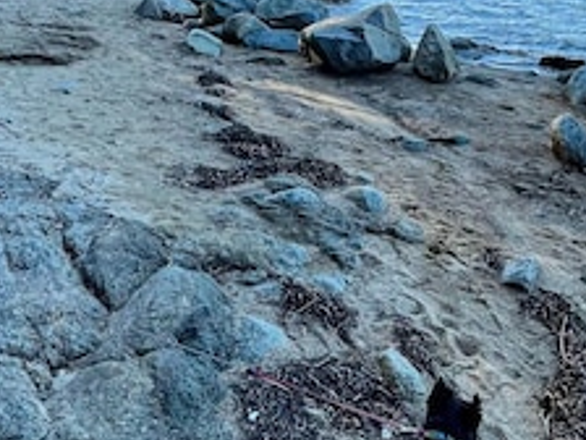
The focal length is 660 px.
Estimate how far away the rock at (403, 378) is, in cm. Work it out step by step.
Edge pixels: (380, 353), (424, 406)
Physical size ~ 28.2 cm
Size in the image = sqrt((424 - 380)**2 + (406 - 353)**2) = 69 px
Depth = focal length * physical size / size in the image = 660 * 28.2 / 69 = 269.7 cm
